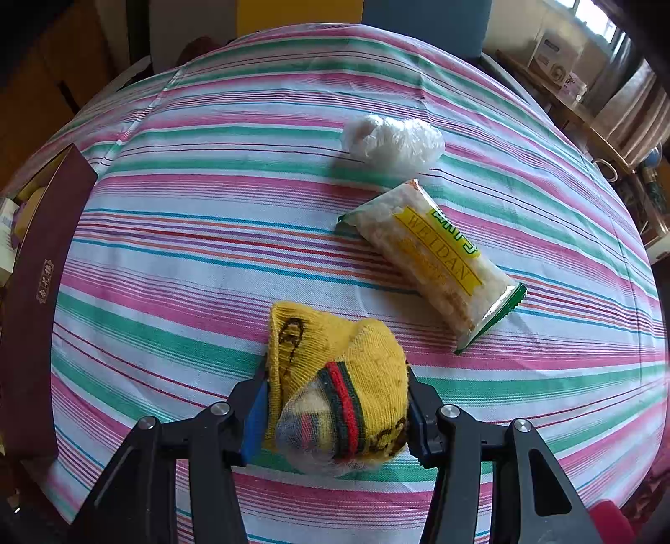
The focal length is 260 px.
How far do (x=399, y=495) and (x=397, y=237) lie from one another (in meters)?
0.14

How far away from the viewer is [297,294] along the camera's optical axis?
0.14 meters

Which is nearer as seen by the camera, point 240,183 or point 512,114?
point 240,183

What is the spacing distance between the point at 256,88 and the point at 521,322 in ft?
1.09

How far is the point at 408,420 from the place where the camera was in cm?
8.1

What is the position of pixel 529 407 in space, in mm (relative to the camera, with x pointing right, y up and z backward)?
(124, -73, -116)

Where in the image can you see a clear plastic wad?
(393,142)

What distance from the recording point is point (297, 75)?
21.4cm

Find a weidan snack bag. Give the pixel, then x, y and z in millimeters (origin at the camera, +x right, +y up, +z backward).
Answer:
(436,256), at (52, 19, -123)

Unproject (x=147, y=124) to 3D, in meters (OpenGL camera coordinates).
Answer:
(-0.214, 0.194, -0.189)

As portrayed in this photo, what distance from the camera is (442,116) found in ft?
0.69

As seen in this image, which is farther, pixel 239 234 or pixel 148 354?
pixel 239 234

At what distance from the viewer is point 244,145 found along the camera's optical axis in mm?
174

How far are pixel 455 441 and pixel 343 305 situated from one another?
0.09 metres

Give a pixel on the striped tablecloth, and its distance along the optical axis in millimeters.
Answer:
[209,209], 151 millimeters

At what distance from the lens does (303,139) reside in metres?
0.18

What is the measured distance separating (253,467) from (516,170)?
0.32 m

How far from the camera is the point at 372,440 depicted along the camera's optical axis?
7.4 centimetres

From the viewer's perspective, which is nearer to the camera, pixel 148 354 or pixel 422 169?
pixel 148 354

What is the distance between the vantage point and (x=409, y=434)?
0.258 ft
